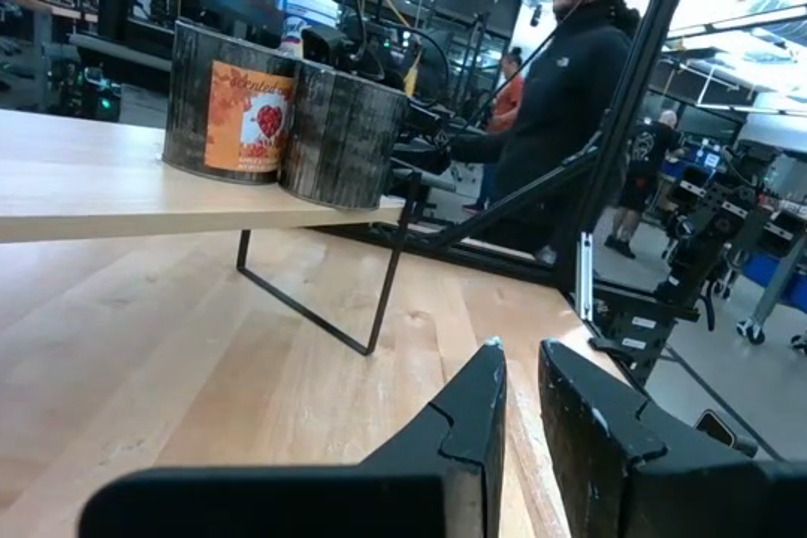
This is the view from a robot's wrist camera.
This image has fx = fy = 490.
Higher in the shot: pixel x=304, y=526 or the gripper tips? The gripper tips
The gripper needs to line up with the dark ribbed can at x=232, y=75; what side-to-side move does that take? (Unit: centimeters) Left 16.1 cm
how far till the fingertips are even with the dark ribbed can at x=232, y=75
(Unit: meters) Roughly 0.227 m
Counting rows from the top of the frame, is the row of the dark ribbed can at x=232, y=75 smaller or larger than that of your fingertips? Smaller
